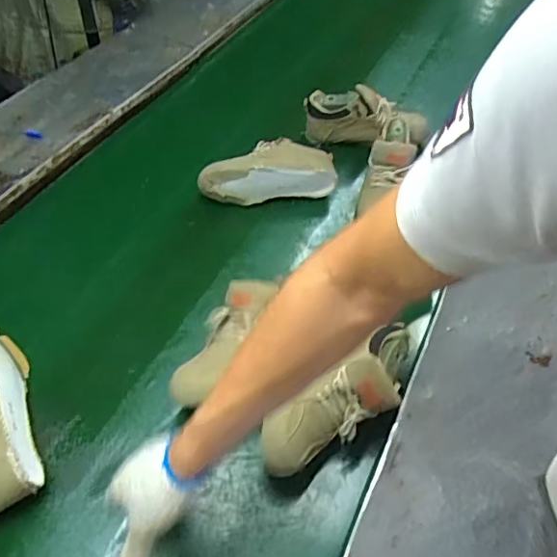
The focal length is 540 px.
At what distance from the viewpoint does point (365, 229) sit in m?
0.41

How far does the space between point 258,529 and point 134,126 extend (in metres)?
0.92

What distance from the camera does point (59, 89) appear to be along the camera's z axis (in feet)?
3.94

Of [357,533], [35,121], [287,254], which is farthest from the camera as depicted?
[35,121]

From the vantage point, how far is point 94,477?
0.75 m

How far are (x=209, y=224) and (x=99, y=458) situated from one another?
0.45 metres

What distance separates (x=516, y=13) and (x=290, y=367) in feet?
6.39

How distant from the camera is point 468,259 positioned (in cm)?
32.8

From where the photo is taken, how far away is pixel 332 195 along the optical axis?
1079mm

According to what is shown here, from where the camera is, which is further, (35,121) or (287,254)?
(35,121)

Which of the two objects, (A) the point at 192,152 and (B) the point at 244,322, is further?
(A) the point at 192,152

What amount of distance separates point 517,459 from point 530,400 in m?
0.10

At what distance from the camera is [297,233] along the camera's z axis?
1.04m

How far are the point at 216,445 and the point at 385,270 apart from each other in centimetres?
24.1

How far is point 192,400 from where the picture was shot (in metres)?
0.72

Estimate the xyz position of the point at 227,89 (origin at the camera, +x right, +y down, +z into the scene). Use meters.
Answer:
(-0.147, -0.552, 1.520)

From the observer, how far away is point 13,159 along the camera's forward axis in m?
1.06

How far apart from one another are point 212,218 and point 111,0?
1.78m

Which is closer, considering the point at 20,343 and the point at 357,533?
the point at 357,533

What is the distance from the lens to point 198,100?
1425 millimetres

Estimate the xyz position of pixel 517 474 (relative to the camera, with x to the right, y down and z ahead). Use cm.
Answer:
(31.9, 25.9, 74.0)

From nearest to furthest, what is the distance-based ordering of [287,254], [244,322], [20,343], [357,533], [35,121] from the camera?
[357,533], [244,322], [20,343], [287,254], [35,121]

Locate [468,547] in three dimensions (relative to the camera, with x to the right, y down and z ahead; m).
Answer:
(0.232, 0.326, 0.685)
